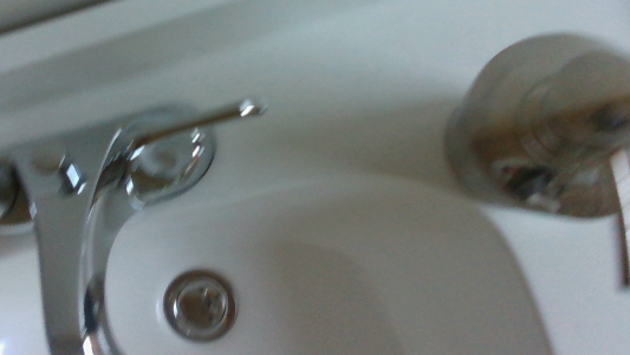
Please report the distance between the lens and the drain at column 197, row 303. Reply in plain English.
The drain at column 197, row 303 sits about 39.5 cm away.

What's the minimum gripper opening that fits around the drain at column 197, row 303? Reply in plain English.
Just about 4.1 cm.

